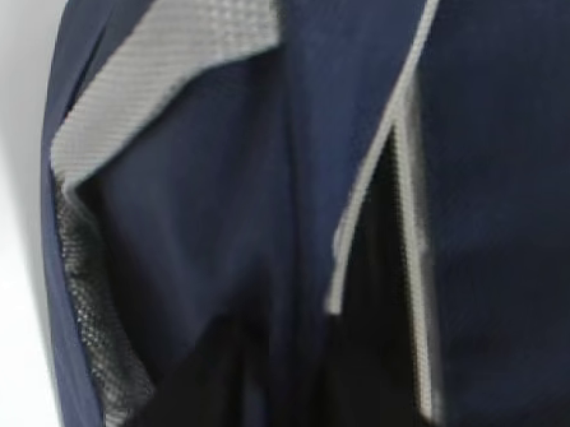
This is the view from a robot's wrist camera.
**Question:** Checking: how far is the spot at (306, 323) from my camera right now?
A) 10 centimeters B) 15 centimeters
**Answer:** A

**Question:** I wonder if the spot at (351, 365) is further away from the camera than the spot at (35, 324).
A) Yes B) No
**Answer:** B

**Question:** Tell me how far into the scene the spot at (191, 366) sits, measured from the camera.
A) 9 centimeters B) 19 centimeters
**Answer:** A

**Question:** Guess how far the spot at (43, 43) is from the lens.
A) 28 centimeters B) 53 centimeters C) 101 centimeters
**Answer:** A

